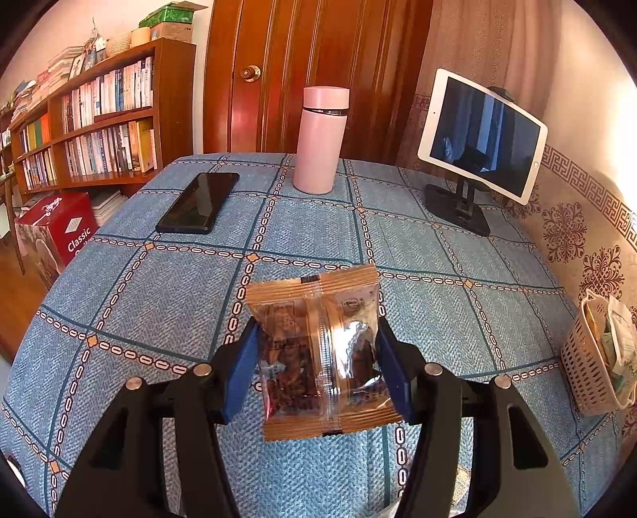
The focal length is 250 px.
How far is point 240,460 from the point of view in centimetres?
10.8

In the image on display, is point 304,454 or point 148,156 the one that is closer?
point 304,454

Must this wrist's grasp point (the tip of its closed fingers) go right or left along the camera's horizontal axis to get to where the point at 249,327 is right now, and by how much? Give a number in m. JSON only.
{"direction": "left", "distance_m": 0.030}

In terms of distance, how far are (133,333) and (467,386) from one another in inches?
8.81

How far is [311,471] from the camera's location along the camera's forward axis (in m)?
0.109

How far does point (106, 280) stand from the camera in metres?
0.185

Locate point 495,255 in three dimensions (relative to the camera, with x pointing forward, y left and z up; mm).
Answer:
(319, -290, 9)

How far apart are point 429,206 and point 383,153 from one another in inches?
24.00

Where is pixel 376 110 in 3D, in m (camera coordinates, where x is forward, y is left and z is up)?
(0.791, -0.229, 0.576)

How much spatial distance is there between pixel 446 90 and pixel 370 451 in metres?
0.457

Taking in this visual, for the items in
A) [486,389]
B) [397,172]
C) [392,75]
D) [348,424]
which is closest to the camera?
[486,389]

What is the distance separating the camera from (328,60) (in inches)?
26.64

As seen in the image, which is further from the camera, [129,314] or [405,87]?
[405,87]

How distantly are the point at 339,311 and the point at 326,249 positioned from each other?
0.533 feet

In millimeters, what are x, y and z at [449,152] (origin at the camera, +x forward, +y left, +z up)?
(327, -217, 177)

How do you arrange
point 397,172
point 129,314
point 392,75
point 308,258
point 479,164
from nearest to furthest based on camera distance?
point 129,314 → point 308,258 → point 479,164 → point 397,172 → point 392,75

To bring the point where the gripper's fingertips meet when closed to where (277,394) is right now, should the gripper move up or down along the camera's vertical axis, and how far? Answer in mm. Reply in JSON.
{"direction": "down", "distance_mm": 24}

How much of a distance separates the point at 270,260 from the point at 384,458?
0.669 feet

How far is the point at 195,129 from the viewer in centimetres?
83.3

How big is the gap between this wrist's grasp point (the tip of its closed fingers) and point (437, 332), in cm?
13.7

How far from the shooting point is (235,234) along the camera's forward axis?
26.7 centimetres

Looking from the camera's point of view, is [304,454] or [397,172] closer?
[304,454]

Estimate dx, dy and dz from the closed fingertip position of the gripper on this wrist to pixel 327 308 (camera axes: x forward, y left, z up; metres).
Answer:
(-0.021, -0.005, 0.013)

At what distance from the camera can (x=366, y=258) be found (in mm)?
268

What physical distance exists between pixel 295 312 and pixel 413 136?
0.749 metres

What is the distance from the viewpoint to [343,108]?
287mm

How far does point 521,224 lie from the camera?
422 mm
